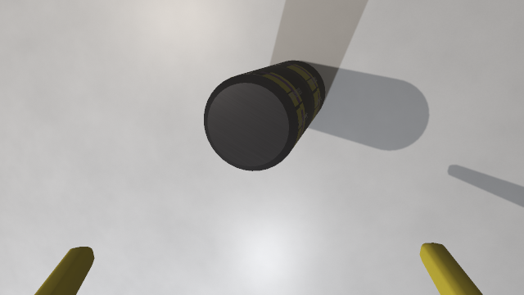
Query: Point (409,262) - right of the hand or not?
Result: Yes
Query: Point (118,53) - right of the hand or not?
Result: No
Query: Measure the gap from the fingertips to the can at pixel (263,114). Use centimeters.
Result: It measures 9.3 centimeters.
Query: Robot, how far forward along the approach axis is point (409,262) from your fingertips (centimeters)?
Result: Something like 17.2 centimeters.
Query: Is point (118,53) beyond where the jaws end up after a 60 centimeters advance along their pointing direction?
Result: No
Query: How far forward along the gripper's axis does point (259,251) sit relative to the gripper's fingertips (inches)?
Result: Something like 8.2 inches.
